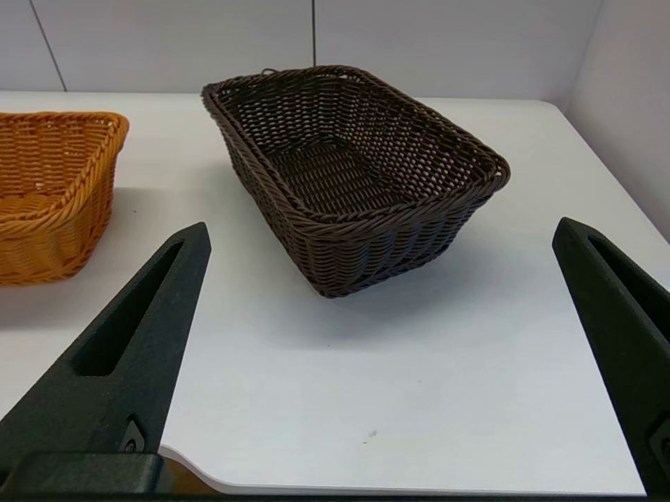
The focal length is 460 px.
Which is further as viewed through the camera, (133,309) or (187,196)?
(187,196)

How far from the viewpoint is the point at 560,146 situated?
25.55 inches

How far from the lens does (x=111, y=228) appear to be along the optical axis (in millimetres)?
466

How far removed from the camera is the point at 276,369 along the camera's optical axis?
13.50 inches

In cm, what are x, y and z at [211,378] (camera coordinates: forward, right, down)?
(33.3, -9.4, 9.7)

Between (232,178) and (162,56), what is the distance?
0.31 metres

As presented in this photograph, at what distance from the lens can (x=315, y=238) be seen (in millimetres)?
327

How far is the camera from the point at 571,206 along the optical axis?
20.89 inches

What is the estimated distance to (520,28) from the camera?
678mm

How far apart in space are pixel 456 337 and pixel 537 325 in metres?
0.08

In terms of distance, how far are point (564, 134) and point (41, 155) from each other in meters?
0.71

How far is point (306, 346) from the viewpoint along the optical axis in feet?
1.18

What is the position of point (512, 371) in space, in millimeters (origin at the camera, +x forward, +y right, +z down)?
(353, 139, 94)

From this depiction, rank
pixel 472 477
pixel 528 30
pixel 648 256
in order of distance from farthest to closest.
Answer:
pixel 528 30 → pixel 648 256 → pixel 472 477

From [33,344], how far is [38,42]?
1.921 feet

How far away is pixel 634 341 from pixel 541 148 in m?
0.61

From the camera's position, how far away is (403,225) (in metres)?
0.34

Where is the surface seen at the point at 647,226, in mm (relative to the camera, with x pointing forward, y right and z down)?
(509, 349, -28)

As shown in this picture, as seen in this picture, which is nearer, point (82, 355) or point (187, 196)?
point (82, 355)

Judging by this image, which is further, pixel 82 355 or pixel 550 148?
pixel 550 148

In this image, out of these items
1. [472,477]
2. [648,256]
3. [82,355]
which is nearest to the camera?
[82,355]

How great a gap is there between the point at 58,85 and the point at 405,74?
0.58m

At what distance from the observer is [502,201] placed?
0.53m
